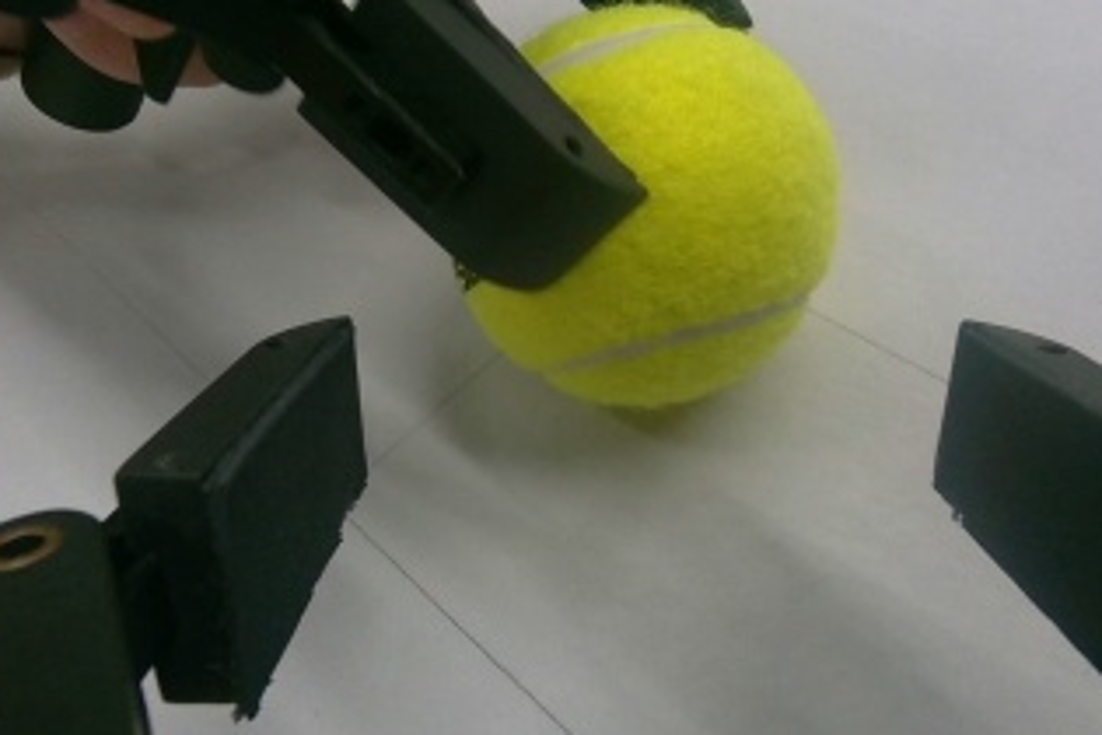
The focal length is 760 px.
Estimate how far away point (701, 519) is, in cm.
13.2
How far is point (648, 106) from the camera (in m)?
0.103
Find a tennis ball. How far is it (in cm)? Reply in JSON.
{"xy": [676, 306], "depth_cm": 10.7}
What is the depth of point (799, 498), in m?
0.133
